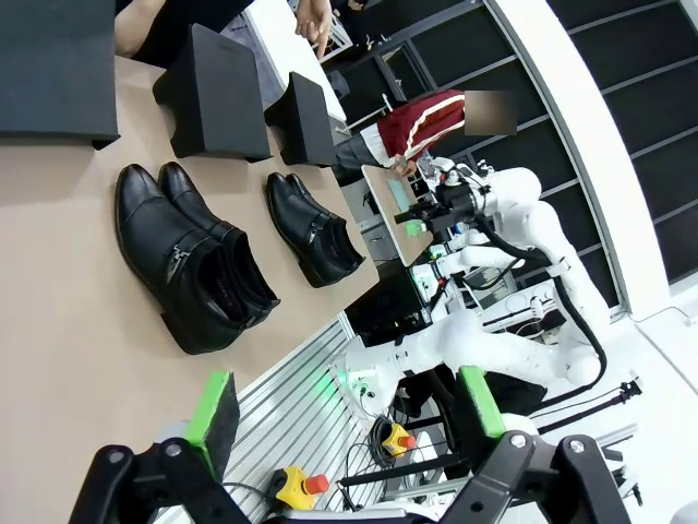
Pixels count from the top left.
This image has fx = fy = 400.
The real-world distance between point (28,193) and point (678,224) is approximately 5.20 metres.
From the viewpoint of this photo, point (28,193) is 0.33 metres away.
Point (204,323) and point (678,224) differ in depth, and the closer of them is point (204,323).
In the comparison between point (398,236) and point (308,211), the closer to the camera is point (308,211).
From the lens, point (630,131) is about 3.39 metres away.
